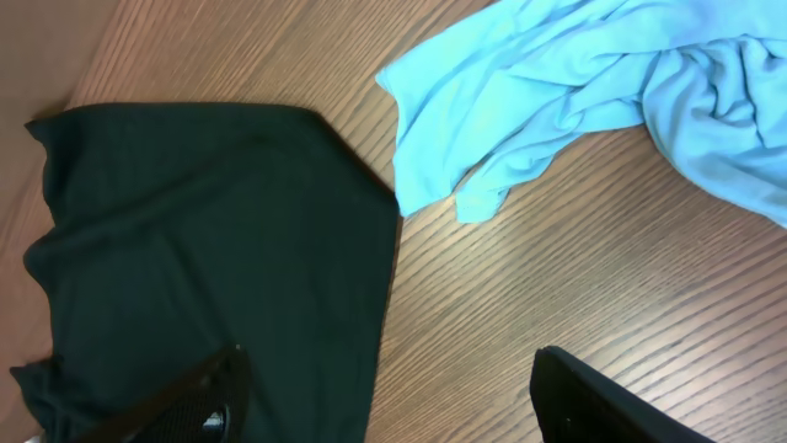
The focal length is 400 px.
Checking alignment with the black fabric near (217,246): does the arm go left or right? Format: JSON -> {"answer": "left"}
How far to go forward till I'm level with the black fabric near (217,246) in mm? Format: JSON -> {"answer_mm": 299}
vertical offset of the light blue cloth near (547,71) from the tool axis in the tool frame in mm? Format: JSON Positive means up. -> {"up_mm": 52}
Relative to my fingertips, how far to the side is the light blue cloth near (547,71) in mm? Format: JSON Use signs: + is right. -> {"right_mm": 100}
